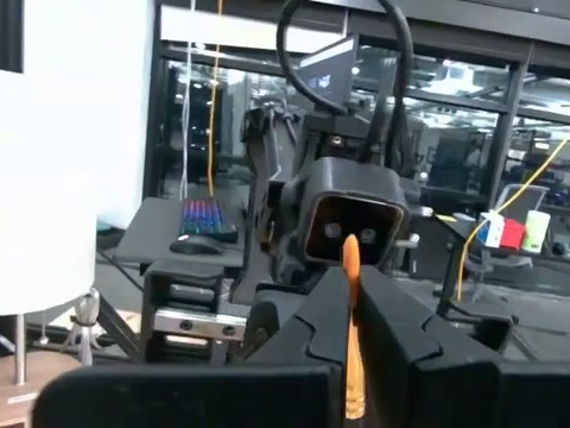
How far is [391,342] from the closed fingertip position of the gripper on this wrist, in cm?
4.2

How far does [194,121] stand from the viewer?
11.667 ft

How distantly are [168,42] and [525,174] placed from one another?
11.018ft

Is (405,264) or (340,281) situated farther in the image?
(405,264)

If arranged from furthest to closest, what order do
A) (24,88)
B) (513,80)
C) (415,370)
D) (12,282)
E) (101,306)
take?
(513,80) → (101,306) → (12,282) → (24,88) → (415,370)

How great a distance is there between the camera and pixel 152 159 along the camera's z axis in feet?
12.02

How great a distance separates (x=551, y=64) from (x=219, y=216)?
3.33 metres

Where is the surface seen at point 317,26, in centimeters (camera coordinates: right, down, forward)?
(27.4, -154.9, 316.0)

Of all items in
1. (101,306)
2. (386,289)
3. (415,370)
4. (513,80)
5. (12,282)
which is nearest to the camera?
(415,370)

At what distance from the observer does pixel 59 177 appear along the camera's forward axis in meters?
0.42

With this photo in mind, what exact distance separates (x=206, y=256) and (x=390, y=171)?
0.81 m

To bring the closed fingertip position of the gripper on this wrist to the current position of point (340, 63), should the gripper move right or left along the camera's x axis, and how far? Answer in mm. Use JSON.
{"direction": "right", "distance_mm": 134}

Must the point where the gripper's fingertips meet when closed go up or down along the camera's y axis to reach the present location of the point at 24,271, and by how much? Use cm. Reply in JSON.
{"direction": "down", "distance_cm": 4.1}

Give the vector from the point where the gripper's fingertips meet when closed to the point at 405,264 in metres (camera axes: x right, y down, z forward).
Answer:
(1.165, 0.476, 3.576)

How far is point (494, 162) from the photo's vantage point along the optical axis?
3381 mm

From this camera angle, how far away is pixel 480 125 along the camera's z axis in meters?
3.38

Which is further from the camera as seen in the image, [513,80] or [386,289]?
[513,80]

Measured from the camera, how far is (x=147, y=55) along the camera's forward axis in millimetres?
3293

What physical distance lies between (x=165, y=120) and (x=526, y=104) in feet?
10.67

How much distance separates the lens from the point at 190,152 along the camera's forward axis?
3.61 meters

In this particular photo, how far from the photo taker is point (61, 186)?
1.391 ft

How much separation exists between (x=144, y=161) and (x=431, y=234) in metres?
2.68

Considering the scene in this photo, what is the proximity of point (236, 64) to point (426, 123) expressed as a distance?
1794mm

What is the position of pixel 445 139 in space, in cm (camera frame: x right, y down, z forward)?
(150.1, -69.3, 346.1)

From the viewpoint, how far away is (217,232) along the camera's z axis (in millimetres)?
1059

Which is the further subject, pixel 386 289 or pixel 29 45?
pixel 29 45

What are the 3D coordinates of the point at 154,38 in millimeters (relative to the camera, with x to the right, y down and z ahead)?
(-1071, -1454, 3278)
